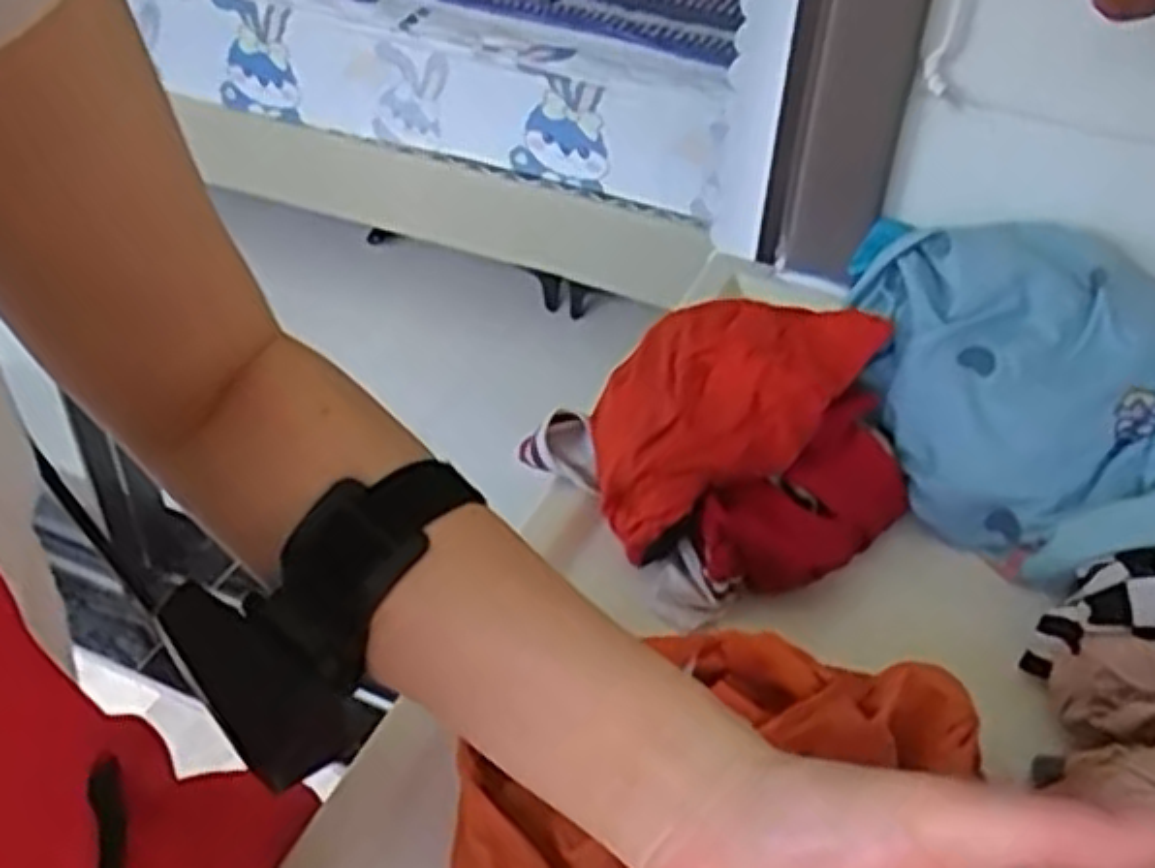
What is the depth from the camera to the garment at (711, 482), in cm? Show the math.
Opposite edges: (625, 556), (891, 322)
Physical size parallel to the image plane ≈ 18.1 cm
Size in the image = √((891 − 625)² + (556 − 322)²) = 354 px
Focal length ≈ 1160 px
Depth = focal length × physical size ÷ size in the image = 1160 × 18.1 ÷ 354 = 59.3 cm
